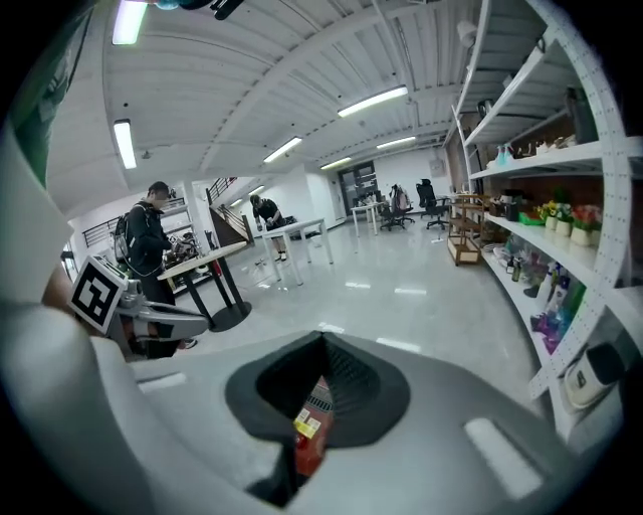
| point column 236, row 331 distance to camera | 1.27 metres |
| depth reading for point column 302, row 277 | 2.20 metres |
| 3D dist point column 236, row 331 to point column 208, row 173 | 4.24 metres |
